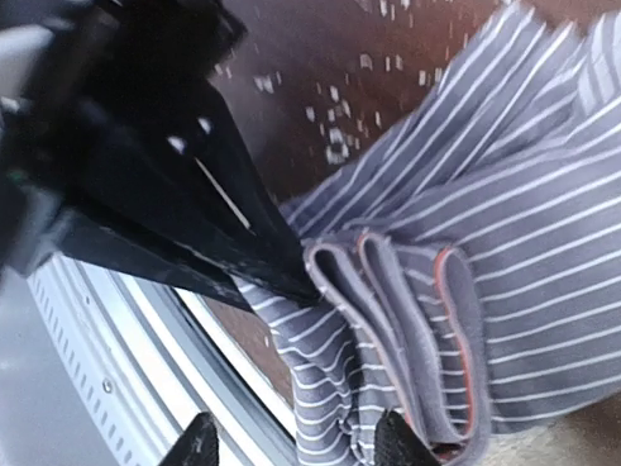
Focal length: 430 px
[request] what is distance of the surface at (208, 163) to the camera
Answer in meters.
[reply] 0.141 m.
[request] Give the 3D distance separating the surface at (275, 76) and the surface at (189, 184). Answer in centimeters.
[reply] Roughly 9.6 cm.
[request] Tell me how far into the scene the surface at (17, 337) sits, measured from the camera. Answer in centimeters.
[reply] That's 35.8 cm.
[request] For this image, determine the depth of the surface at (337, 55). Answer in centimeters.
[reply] Somewhere near 16.5 cm.
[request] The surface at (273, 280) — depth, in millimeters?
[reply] The depth is 127 mm.
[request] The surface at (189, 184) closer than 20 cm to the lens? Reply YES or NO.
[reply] YES
